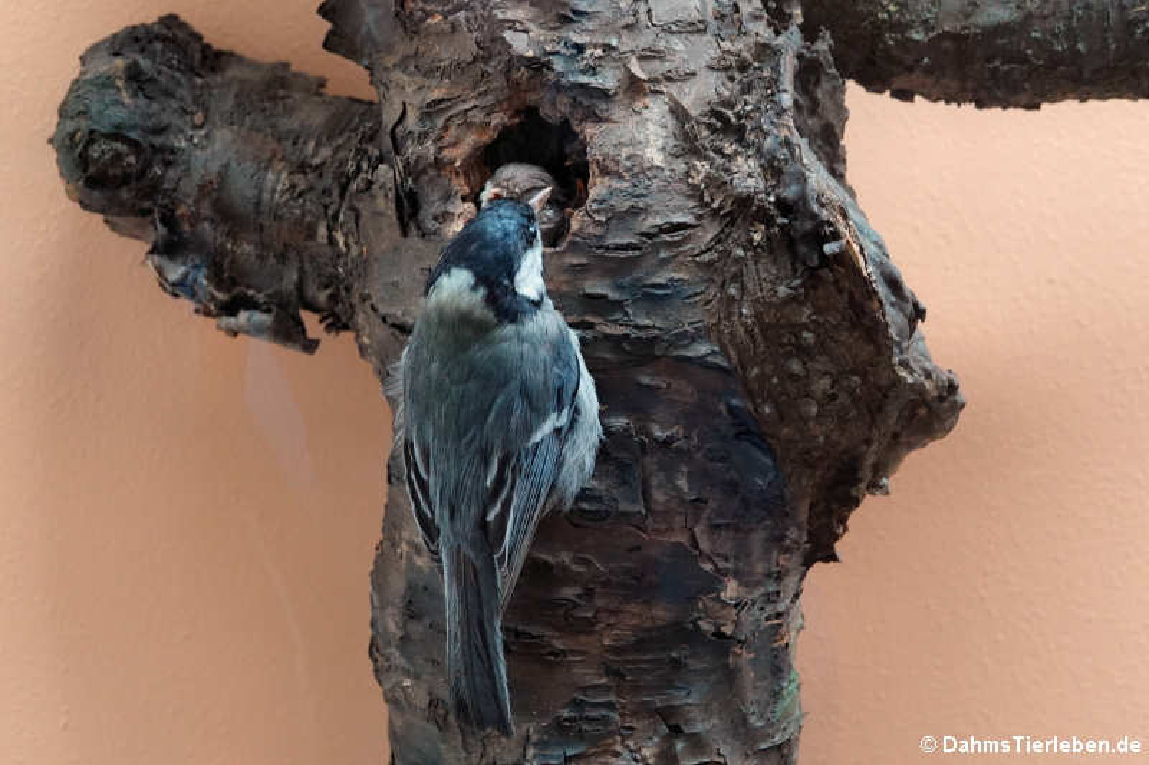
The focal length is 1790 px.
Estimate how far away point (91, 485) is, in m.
0.56
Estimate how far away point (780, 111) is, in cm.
43.1
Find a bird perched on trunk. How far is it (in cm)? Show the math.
Pixel: (491, 434)
Endpoints: (478, 726), (500, 201)
Size in the image = √((500 − 478)² + (726 − 201)²) = 525 px
Actual size ≈ 12.4 cm
Depth = focal length × actual size / size in the image = 1790 × 12.4 / 525 = 42.3 cm
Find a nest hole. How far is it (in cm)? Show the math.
Pixel: (546, 157)
Endpoints: (503, 129), (582, 205)
Size in the image = √((582 − 503)² + (205 − 129)²) = 110 px
Actual size ≈ 2.8 cm
Depth = focal length × actual size / size in the image = 1790 × 2.8 / 110 = 45.6 cm
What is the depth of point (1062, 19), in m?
0.52
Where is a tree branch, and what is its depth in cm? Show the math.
Pixel: (233, 182)
Endpoints: (81, 59), (408, 317)
Size in the image = √((408 − 81)² + (317 − 59)²) = 417 px
Actual size ≈ 12.1 cm
Depth = focal length × actual size / size in the image = 1790 × 12.1 / 417 = 51.9 cm
